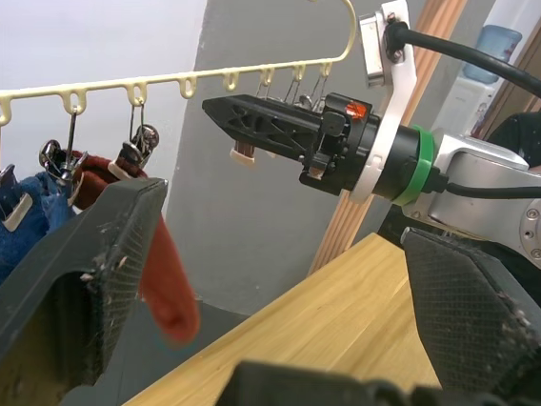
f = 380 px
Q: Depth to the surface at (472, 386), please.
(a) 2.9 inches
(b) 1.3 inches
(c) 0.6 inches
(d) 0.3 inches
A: a
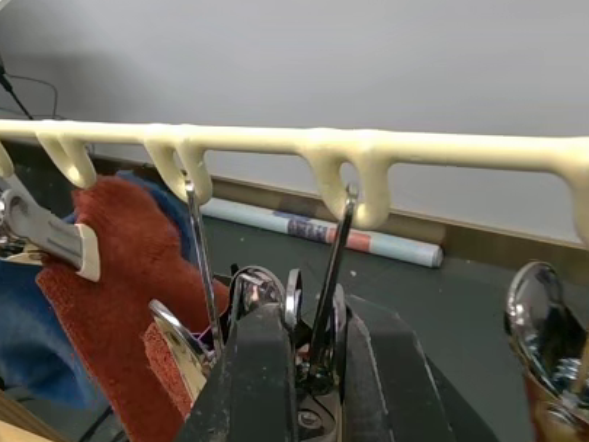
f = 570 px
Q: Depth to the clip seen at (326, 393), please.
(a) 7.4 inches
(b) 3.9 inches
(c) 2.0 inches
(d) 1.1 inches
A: b
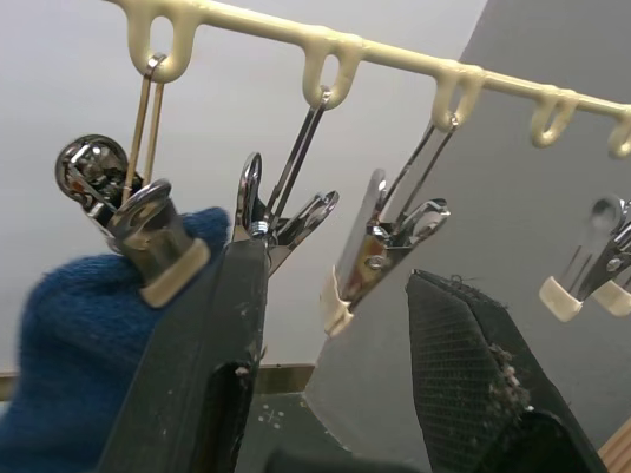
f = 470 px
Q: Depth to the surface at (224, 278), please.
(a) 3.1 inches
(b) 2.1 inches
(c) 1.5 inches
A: a
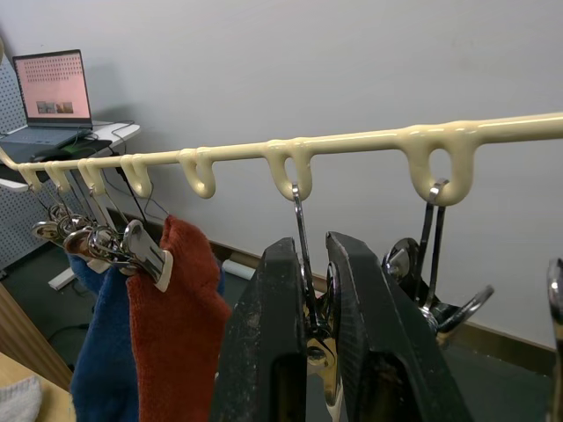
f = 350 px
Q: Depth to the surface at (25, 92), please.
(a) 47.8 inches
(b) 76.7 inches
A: a
